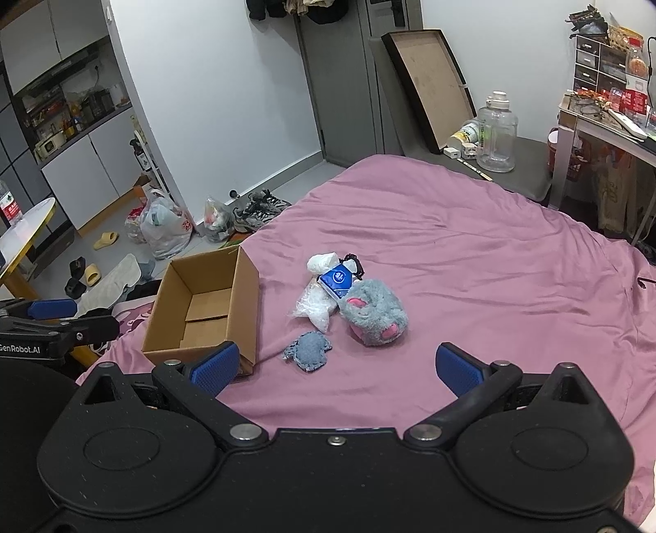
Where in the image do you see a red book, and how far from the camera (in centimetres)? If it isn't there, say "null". null
